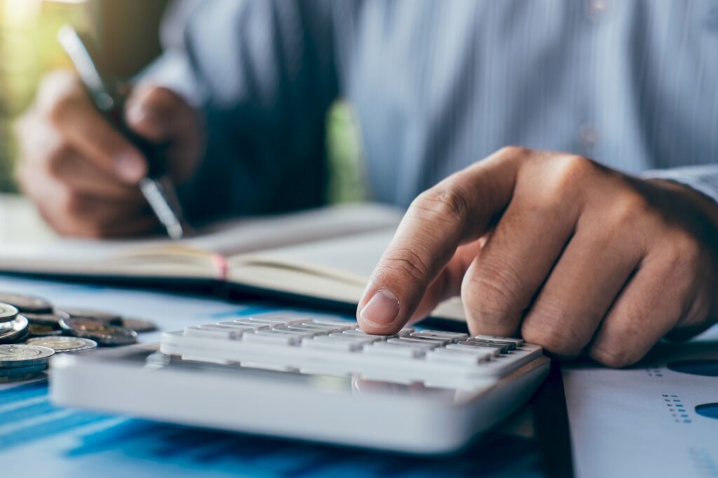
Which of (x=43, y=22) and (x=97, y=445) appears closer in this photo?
(x=97, y=445)

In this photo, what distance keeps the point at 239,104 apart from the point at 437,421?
1177 mm

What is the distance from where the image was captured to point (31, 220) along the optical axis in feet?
3.77

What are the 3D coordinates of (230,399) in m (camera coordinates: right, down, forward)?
(-0.04, 0.05, 0.24)

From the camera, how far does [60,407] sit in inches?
11.5

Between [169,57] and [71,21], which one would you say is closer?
[169,57]

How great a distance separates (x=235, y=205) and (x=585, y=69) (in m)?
0.67

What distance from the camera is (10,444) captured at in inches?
10.2

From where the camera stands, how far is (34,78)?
243 cm

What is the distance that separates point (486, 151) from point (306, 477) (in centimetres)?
95

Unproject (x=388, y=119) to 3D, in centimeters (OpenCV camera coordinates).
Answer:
(5, -22, 128)

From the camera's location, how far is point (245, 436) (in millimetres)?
274

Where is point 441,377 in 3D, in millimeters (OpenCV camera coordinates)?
(32, 54, 275)

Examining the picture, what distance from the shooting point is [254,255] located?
593 millimetres

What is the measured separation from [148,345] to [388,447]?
145 millimetres

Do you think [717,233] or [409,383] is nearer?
[409,383]

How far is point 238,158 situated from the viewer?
1288 mm

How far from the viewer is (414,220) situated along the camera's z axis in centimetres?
39

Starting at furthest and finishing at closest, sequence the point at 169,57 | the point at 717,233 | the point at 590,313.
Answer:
the point at 169,57, the point at 717,233, the point at 590,313

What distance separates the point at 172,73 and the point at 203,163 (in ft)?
0.69

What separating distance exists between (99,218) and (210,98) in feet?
1.60

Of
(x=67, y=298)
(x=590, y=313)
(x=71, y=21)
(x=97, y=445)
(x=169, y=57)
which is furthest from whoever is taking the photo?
(x=71, y=21)

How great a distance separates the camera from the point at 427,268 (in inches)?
14.7
